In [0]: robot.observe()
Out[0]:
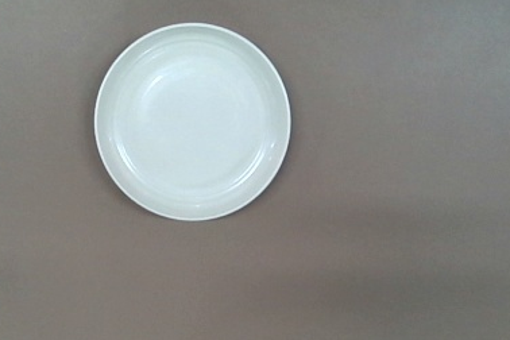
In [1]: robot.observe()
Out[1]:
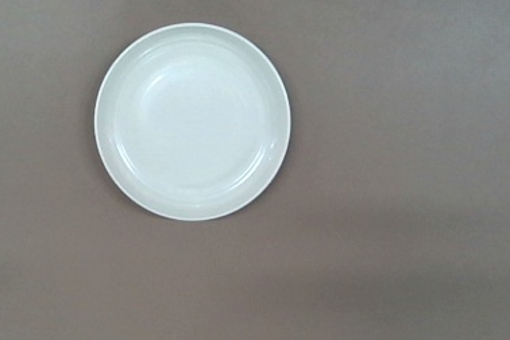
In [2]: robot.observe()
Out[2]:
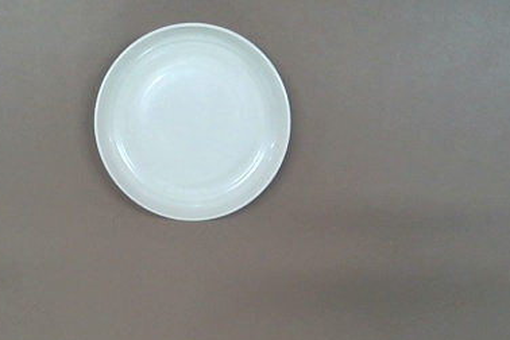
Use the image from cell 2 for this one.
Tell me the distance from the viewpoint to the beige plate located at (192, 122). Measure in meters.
About 0.546 m

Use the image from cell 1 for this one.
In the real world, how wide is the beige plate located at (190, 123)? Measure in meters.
About 0.198 m

